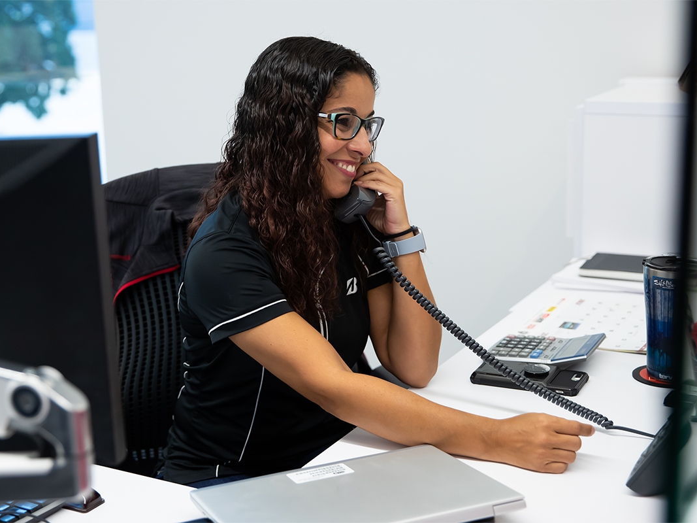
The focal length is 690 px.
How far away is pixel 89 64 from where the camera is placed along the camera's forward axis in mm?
3042

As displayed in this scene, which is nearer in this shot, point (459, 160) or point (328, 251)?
point (328, 251)

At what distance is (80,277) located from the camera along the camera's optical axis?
483mm

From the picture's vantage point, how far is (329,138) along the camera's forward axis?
1292 millimetres

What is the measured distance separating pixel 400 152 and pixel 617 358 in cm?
136

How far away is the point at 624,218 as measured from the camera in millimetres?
2010

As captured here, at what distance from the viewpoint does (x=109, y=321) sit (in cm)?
49

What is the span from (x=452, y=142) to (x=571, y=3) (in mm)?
584

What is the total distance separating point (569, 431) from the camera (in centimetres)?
97

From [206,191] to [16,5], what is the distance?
2504 millimetres

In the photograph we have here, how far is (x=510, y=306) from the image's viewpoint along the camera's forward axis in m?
2.50

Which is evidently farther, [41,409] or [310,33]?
[310,33]

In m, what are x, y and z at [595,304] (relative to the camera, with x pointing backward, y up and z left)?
(-1.64, -0.10, -0.59)

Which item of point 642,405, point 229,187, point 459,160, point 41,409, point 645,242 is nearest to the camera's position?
point 41,409

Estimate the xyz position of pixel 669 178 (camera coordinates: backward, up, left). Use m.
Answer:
(-0.34, 0.04, -0.16)

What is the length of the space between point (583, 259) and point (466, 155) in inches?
24.8

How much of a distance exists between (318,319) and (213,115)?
1.60 metres

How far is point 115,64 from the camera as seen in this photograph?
2.74 meters

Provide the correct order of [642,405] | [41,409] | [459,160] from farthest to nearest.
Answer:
[459,160], [642,405], [41,409]

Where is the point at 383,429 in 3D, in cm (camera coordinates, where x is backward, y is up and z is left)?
(-104, -25, -5)

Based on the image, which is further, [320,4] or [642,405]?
[320,4]

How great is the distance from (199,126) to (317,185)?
1550 mm

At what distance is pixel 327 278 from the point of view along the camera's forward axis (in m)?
1.31
